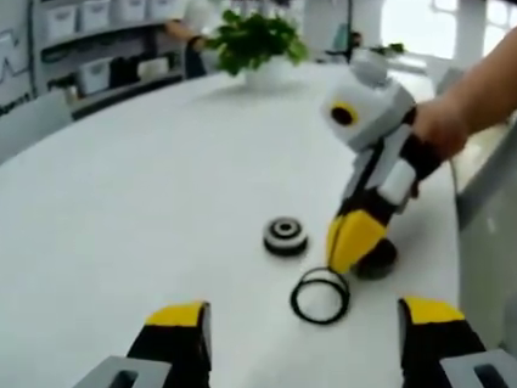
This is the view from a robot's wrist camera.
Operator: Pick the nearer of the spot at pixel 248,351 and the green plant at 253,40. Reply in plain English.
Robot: the spot at pixel 248,351
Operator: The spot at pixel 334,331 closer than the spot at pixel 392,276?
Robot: Yep.
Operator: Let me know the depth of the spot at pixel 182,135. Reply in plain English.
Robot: The spot at pixel 182,135 sits about 53.4 cm away.
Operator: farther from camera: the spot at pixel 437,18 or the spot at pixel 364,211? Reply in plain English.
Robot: The spot at pixel 437,18 is the farther one.
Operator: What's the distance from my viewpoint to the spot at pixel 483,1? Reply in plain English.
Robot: It's 227.4 cm away.
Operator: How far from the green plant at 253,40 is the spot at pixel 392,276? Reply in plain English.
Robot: Around 77.6 cm, point to point.
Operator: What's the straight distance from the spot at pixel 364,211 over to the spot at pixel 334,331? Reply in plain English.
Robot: approx 9.3 cm
